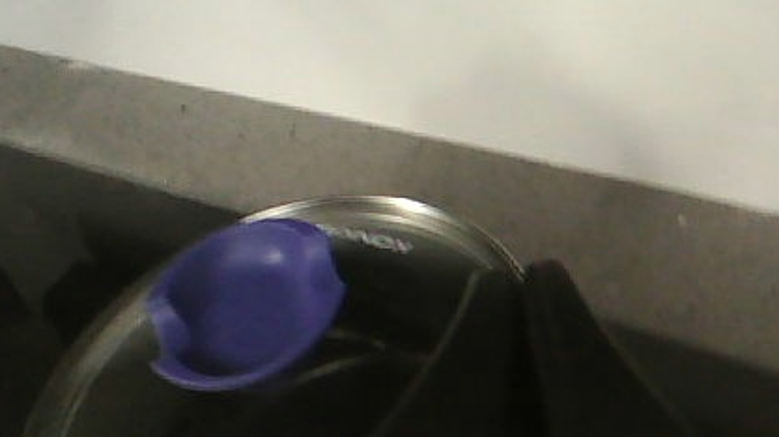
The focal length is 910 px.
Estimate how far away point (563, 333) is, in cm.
9.3
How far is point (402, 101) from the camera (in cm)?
59.5
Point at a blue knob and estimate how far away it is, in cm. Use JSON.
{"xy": [243, 301], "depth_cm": 28.2}
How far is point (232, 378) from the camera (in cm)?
25.3
